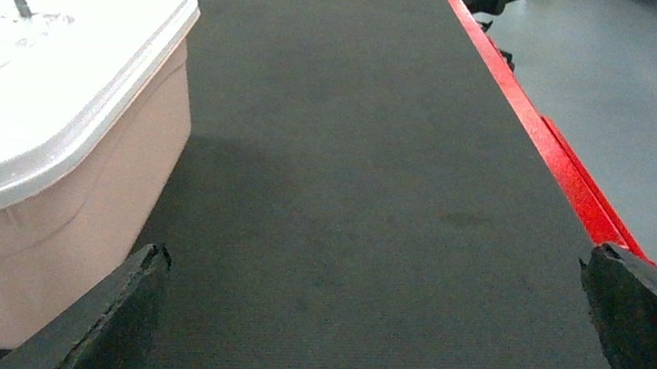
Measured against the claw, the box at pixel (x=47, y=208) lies left.
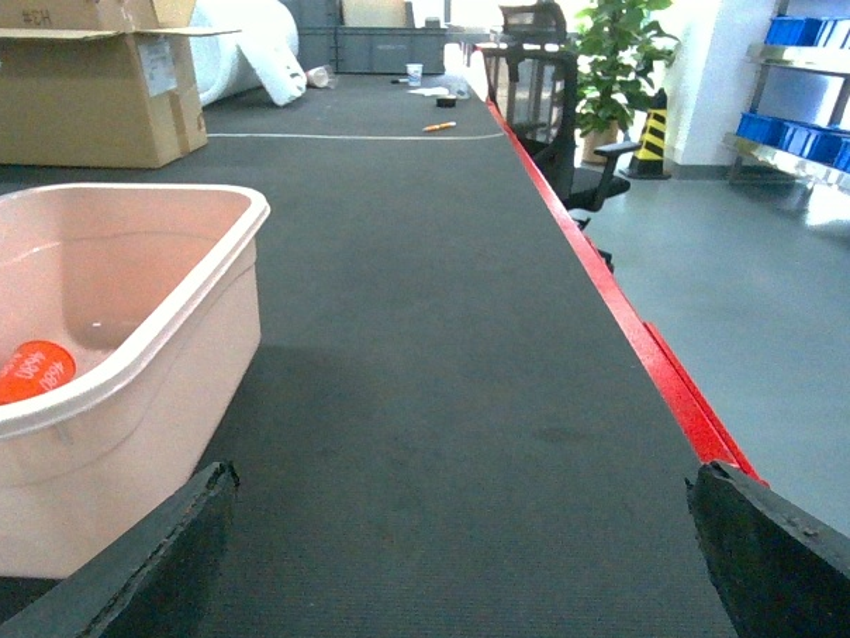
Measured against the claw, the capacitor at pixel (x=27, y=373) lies left.
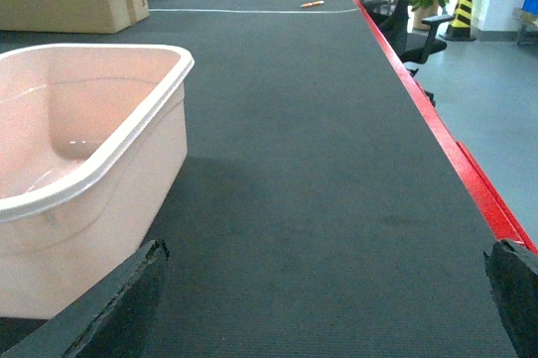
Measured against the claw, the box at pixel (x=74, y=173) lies left.
